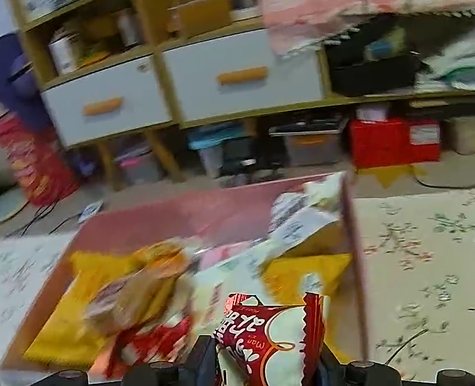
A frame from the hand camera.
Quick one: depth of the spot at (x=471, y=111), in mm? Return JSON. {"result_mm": 889}
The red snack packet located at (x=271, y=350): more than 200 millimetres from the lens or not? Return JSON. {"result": false}
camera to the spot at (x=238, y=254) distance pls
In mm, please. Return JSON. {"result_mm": 281}
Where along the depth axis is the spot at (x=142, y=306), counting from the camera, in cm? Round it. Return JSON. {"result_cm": 25}
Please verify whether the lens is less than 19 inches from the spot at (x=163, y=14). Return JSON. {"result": false}
